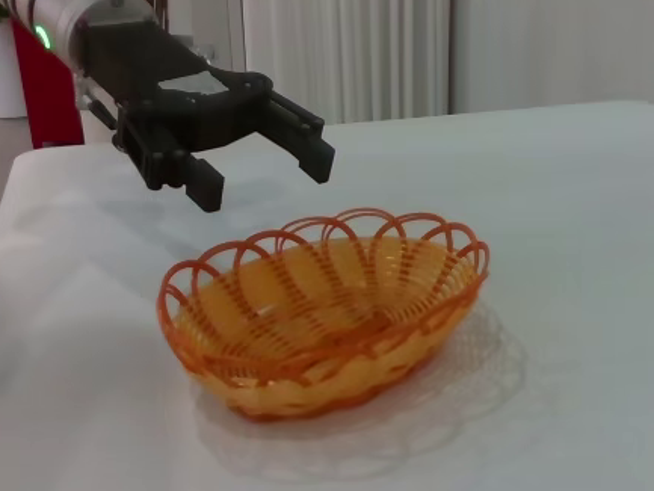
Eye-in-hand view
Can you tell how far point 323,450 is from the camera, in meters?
I'd estimate 0.384 m.
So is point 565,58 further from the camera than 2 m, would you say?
no
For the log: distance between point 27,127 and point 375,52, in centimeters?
It's about 203.5 cm.
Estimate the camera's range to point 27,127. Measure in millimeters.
Estimated at 3448 mm.
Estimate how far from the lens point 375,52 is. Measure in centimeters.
179.8 cm or so.
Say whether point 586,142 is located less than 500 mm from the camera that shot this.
no
